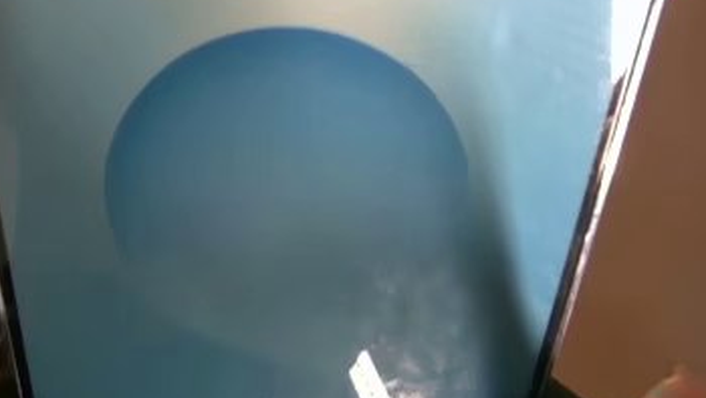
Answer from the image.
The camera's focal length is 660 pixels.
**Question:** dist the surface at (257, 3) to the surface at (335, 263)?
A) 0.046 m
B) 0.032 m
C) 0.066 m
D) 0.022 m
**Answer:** B

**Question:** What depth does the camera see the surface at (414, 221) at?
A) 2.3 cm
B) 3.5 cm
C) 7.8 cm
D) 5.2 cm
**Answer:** C

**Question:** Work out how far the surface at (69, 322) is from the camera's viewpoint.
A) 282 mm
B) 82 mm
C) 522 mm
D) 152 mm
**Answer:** B

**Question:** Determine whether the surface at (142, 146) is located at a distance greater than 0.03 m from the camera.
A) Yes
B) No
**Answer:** A

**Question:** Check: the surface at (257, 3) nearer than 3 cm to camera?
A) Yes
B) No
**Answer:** B

